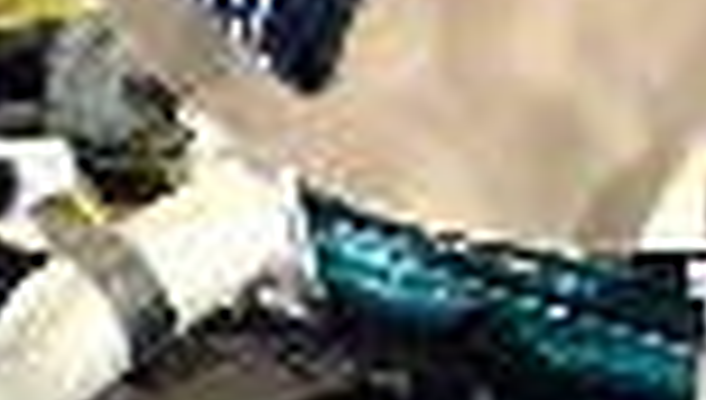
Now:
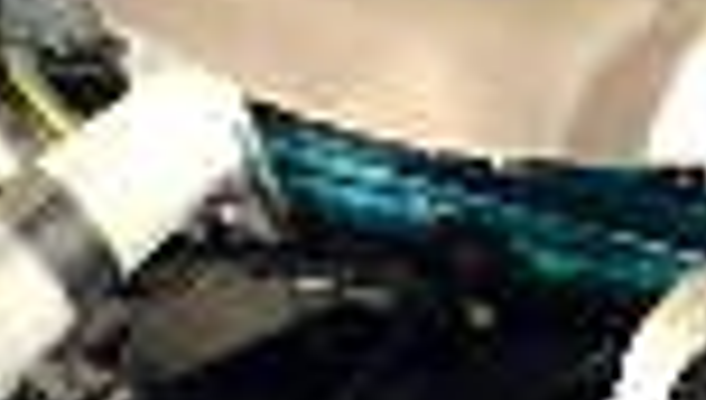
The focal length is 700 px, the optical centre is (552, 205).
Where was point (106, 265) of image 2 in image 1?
[167, 321]
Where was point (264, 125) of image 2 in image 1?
[312, 218]
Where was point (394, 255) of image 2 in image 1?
[410, 343]
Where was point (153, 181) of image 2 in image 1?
[212, 255]
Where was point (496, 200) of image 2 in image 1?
[510, 292]
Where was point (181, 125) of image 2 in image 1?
[242, 209]
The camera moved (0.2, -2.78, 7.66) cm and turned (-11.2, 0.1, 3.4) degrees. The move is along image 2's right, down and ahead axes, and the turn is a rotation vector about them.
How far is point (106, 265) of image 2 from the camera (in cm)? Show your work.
In image 1: (167, 321)
Lens distortion: too large to triangulate
Depth by eye ~ 39.2 cm
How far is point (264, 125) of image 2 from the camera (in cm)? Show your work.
In image 1: (312, 218)
Lens distortion: too large to triangulate
Depth by eye ~ 45.4 cm
